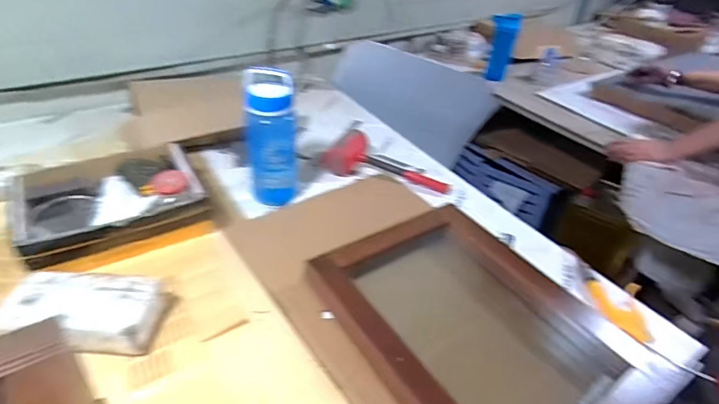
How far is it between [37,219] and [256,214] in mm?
383

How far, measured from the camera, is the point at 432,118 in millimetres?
1661

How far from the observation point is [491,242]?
2.802ft

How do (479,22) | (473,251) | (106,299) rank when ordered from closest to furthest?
(106,299) → (473,251) → (479,22)

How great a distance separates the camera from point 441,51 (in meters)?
1.81

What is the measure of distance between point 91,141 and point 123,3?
0.46m

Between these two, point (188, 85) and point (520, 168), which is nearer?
point (188, 85)

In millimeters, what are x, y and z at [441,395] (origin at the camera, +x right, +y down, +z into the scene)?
(106, 250, 562)

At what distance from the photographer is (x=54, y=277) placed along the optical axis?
2.229 feet

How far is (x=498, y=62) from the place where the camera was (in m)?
1.61

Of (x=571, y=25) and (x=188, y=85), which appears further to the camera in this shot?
(x=571, y=25)

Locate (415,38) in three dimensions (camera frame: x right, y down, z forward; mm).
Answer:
(234, -683, 1816)

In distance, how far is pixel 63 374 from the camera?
0.36 metres

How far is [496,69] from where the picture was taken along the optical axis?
64.15 inches

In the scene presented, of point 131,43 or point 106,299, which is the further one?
point 131,43

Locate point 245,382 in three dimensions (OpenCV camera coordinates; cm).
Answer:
(-16.1, 25.5, 61.4)

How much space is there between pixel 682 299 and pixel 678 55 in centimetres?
113.7

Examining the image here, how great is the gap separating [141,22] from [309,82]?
55.4cm

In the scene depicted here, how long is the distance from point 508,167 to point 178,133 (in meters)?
1.21

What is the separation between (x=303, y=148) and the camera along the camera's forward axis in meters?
1.20

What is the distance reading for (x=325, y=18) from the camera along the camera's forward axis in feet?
4.87

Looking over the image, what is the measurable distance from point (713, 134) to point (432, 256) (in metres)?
0.89

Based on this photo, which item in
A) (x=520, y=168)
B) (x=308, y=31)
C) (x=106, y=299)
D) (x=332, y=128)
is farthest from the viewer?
(x=520, y=168)
